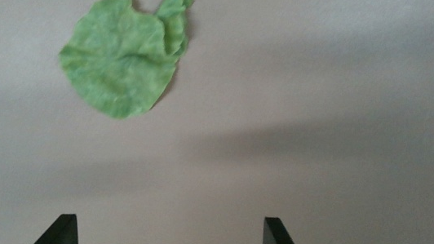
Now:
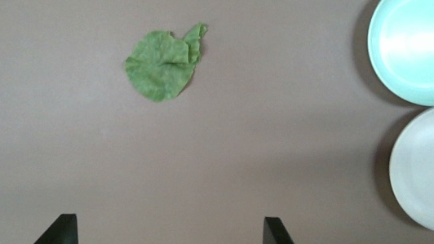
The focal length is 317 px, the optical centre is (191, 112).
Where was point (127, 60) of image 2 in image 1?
[64, 51]
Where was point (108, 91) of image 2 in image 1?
[38, 103]
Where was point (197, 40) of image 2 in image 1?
[179, 13]
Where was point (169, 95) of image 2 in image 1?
[137, 107]
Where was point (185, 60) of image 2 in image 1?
[160, 51]
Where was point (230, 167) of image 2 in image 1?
[239, 217]
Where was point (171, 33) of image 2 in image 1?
[135, 1]
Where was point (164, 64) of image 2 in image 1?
[126, 56]
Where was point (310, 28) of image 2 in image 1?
out of view
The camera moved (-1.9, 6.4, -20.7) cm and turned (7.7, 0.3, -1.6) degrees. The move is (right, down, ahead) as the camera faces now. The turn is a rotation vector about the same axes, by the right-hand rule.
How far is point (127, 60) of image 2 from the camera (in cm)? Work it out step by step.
In image 1: (64, 51)
Lens distortion: small
With the camera's turn undone = (64, 51) rotated by (-7.7, -0.3, 1.6) degrees = (65, 91)
Shift in x = 65 − 127 = -62 px
Pixels from centre = 65 − 191 = -126 px
Depth = (focal length × move right − pixels from centre × move ahead) ÷ shift = (317 × (-1.9) − (-126) × (-20.7)) ÷ (-62) = (-602.3 − 2608.2) ÷ (-62) = -3210.5 ÷ (-62) = 51.8 cm
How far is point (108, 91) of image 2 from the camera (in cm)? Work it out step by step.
In image 1: (38, 103)
Lens distortion: small
With the camera's turn undone = (38, 103) rotated by (-7.7, -0.3, 1.6) degrees = (35, 141)
Shift in x = 35 − 108 = -73 px
Pixels from centre = 35 − 191 = -156 px
Depth = (focal length × move right − pixels from centre × move ahead) ÷ shift = (317 × (-1.9) − (-156) × (-20.7)) ÷ (-73) = (-602.3 − 3229.2) ÷ (-73) = -3831.5 ÷ (-73) = 52.5 cm
